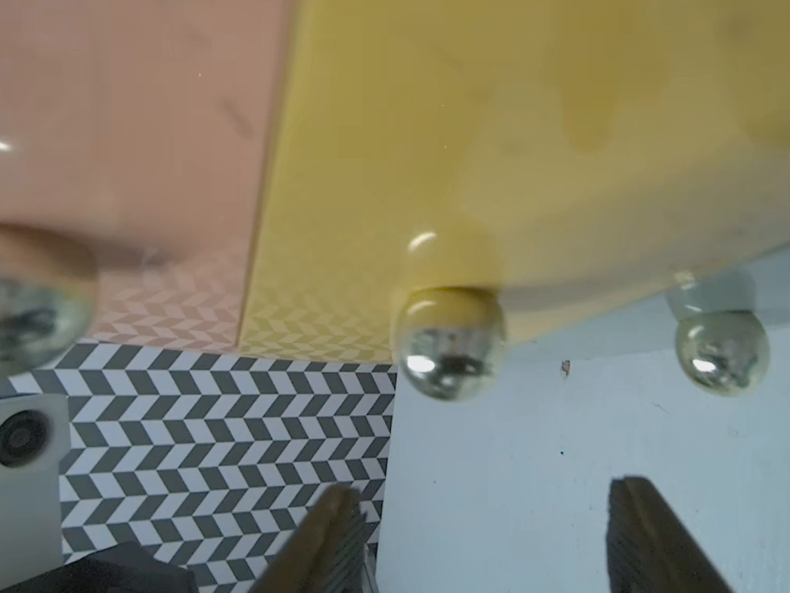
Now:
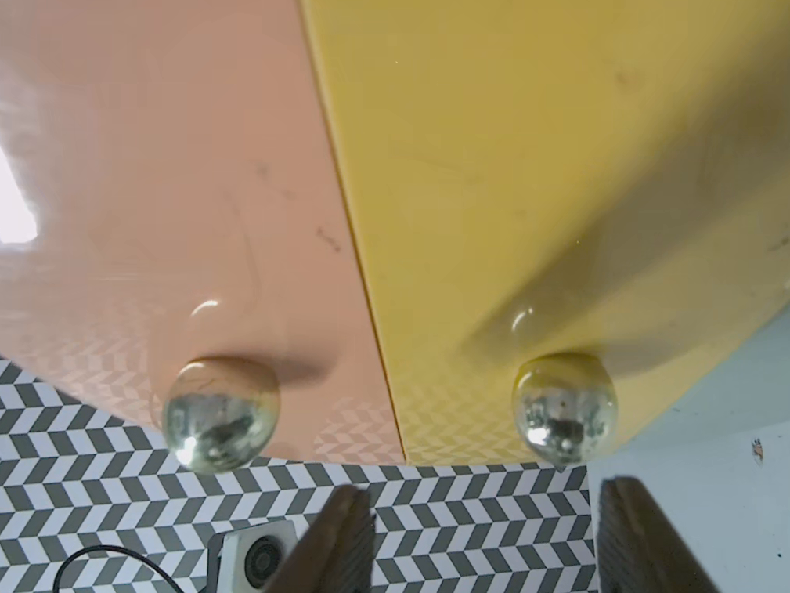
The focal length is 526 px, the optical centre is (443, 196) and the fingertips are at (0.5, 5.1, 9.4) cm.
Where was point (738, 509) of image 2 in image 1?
[538, 412]
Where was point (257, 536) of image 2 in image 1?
[13, 410]
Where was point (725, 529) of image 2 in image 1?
[520, 426]
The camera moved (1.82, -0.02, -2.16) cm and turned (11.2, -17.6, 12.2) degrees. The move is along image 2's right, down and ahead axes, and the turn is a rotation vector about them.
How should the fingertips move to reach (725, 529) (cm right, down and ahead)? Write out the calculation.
Match in image 1: (520, 426)
Lens distortion: small, but non-square pixels can throw off triangulation
Depth ≈ 27.4 cm
Right of the camera ≈ 14.6 cm
Down from the camera ≈ 16.2 cm
Offset = (right, down, depth) - fingertips = (14.6, 16.2, 27.4) - (0.5, 5.1, 9.4) = (14.1, 11.1, 18.0) cm
Is that point where the fingertips would close? no
